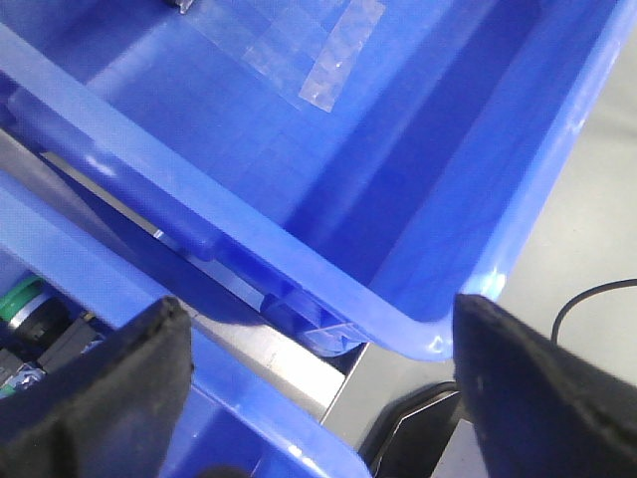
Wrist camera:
What distance is pixel column 511, row 269 from the camera at?
Answer:
8.7 inches
What distance is pixel column 411, row 167 from the camera at?
Answer:
16.0 inches
What distance is pixel column 137, row 433 from the camera at?
Answer:
3.5 inches
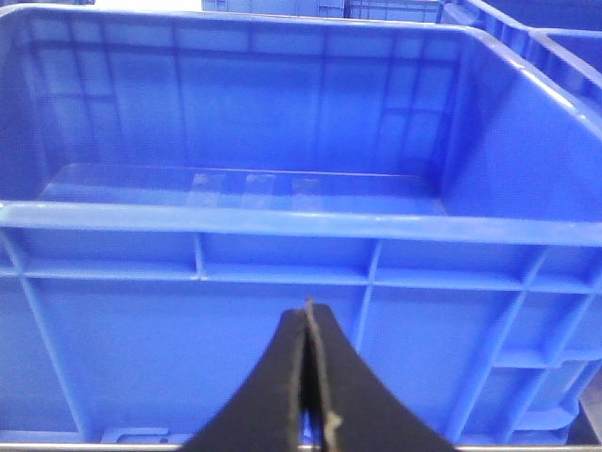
What distance is pixel column 482, row 62 from the camera at?
Answer:
16.1 inches
What distance is pixel column 32, row 405 from the camera at?
Answer:
9.3 inches
What distance is pixel column 424, row 122 from the camera at?
Answer:
19.2 inches
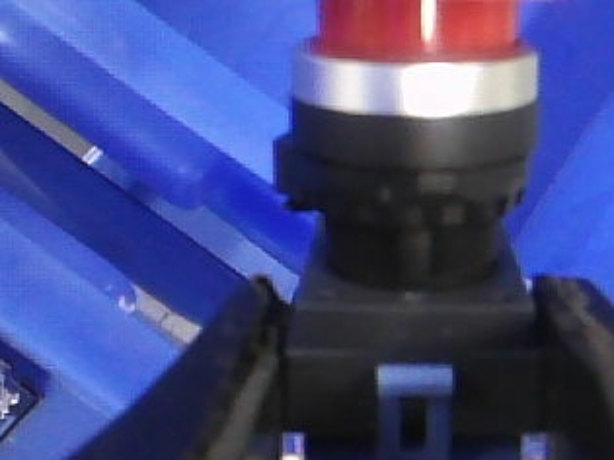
What distance is pixel column 449, row 273 from the camera at?
Answer:
4.4 inches
What distance is pixel column 14, row 244 from the camera at?
Answer:
7.3 inches
What distance is pixel column 482, row 117 from the camera at?
Answer:
4.1 inches
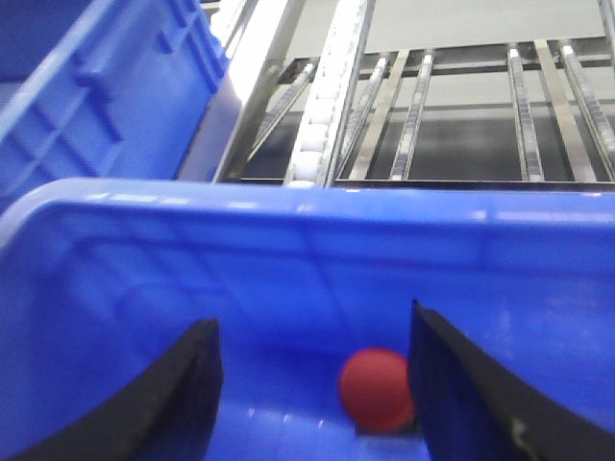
What distance is pixel column 598, row 306 from the camera at?
Answer:
7.9 inches
What distance is pixel column 52, row 275 from the camera at?
Answer:
9.3 inches
What distance is pixel column 86, row 177 from the camera at?
Answer:
13.3 inches
